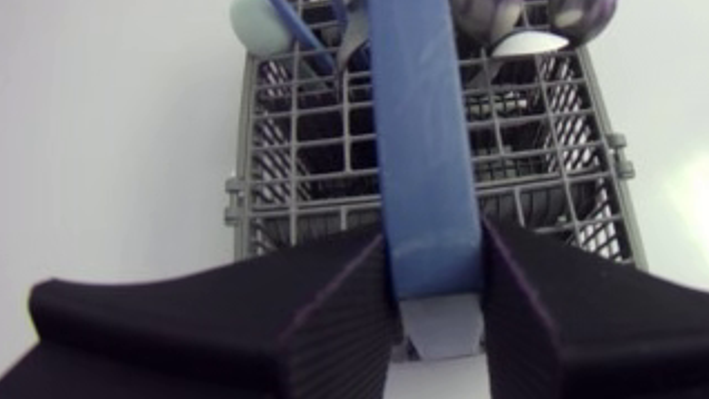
Of the surface at (72, 172) and the surface at (246, 170), the more remote from the camera is the surface at (72, 172).
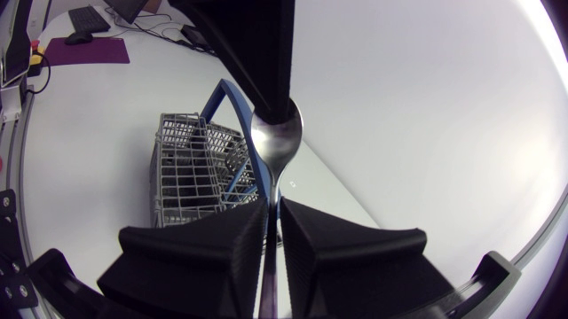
Of the metal spoon at (277, 134) and the surface at (136, 153), the more remote from the camera is the surface at (136, 153).
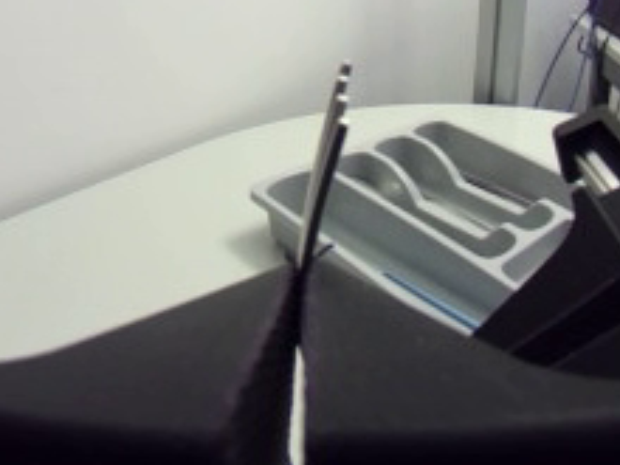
Of the surface at (46, 85) and the surface at (615, 190), the more remote from the camera is the surface at (46, 85).
